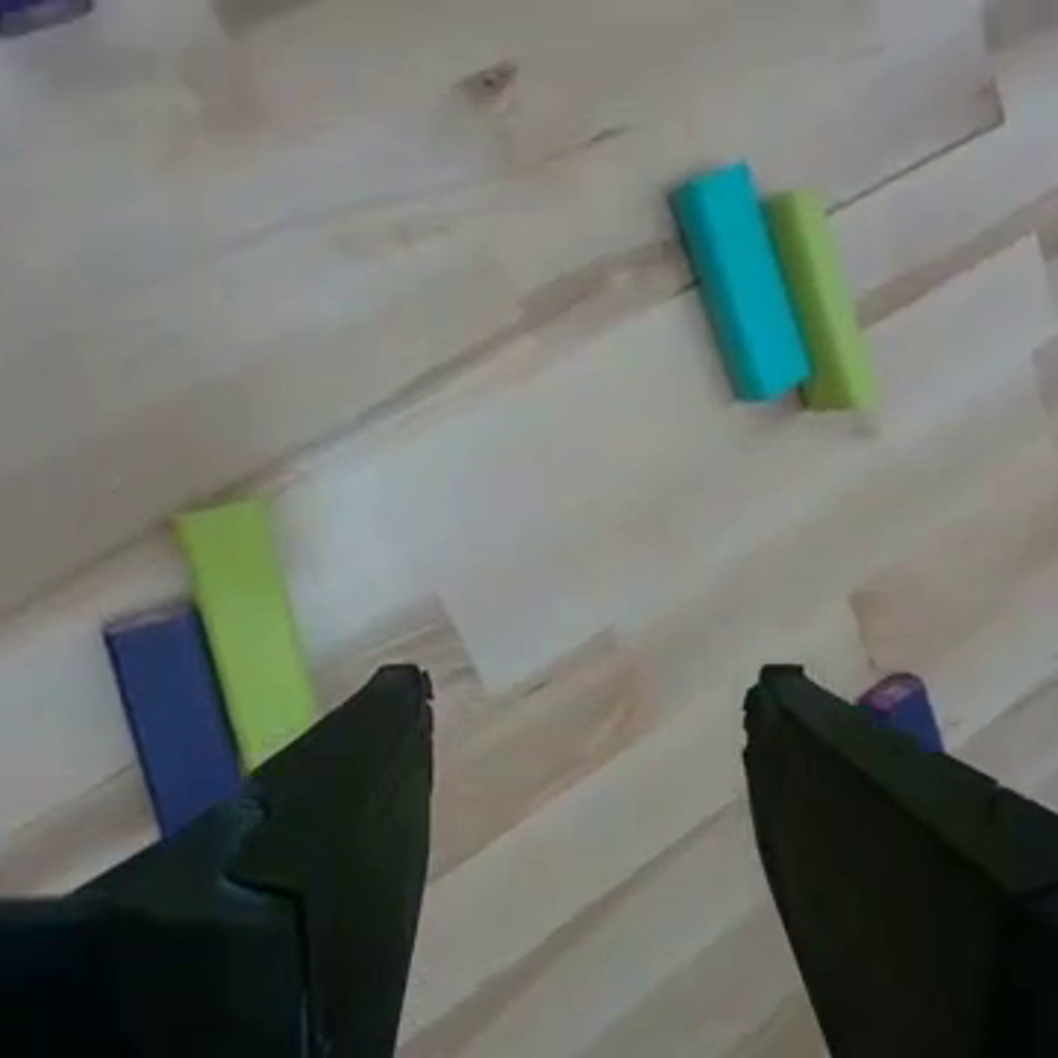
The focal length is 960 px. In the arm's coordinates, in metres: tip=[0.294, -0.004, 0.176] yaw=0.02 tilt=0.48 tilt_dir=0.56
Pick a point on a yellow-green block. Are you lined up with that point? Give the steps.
Yellow-green block: pixel (224, 533)
Where the gripper would land: (281, 543)
Gap right in the image ≈ -0.018 m
Gap up in the image ≈ 0.004 m
Image right, in the arm's axes = (cos(yaw), sin(yaw)) = (cos(0.02), sin(0.02)) = (1.000, 0.020)
Image up, in the arm's axes = (-sin(yaw), cos(yaw)) = (-0.020, 1.000)
Move = gap right · image right + gap up · image up = -0.018 · (1.000, 0.020) + 0.004 · (-0.020, 1.000) = (-0.018, 0.004) m
Target = tip + move = (0.294, -0.004) + (-0.018, 0.004) = (0.276, 0.000) m
Length of the move = √((-0.018)² + 0.004²) = 0.018 m
Lined up (within 0.02 m)? 0.018 < 0.02, so yes
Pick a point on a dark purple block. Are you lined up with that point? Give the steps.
Dark purple block: pixel (166, 689)
Where the gripper would land: (281, 543)
Gap right in the image ≈ -0.035 m
Gap up in the image ≈ -0.037 m
Image right, in the arm's axes = (cos(yaw), sin(yaw)) = (cos(0.02), sin(0.02)) = (1.000, 0.020)
Image up, in the arm's axes = (-sin(yaw), cos(yaw)) = (-0.020, 1.000)
Move = gap right · image right + gap up · image up = -0.035 · (1.000, 0.020) + (-0.037) · (-0.020, 1.000) = (-0.034, -0.038) m
Target = tip + move = (0.294, -0.004) + (-0.034, -0.038) = (0.260, -0.042) m
Length of the move = √((-0.034)² + (-0.038)²) = 0.051 m
Lined up (within 0.02 m)? 0.051 ≥ 0.02, so no
